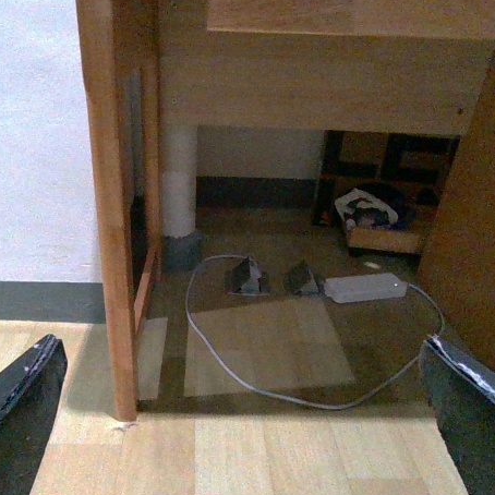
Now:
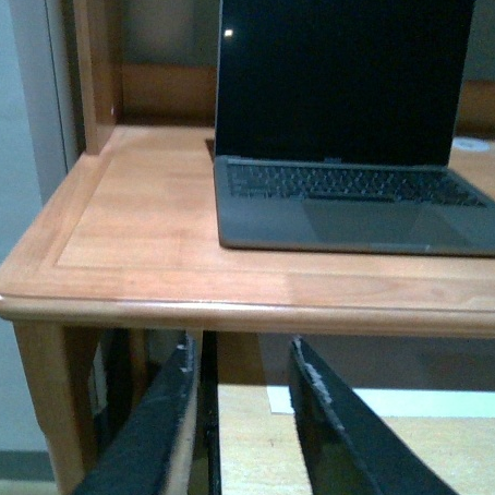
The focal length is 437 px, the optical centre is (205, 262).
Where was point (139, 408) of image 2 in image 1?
on the gripper
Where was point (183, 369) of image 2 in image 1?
on the gripper
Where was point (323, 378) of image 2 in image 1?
on the gripper
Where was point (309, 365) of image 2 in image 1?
on the gripper
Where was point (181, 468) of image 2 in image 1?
on the gripper
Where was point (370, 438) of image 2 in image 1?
on the gripper
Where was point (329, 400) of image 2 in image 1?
on the gripper
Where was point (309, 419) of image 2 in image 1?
on the gripper
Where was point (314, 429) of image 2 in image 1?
on the gripper
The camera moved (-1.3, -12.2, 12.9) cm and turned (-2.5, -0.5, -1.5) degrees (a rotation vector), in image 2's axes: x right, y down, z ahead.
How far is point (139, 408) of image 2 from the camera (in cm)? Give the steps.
Match in image 1: it moves with the camera, so can't triangulate
Depth ≈ 7.5 cm
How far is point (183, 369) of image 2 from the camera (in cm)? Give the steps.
Match in image 1: it moves with the camera, so can't triangulate
Depth ≈ 8.4 cm
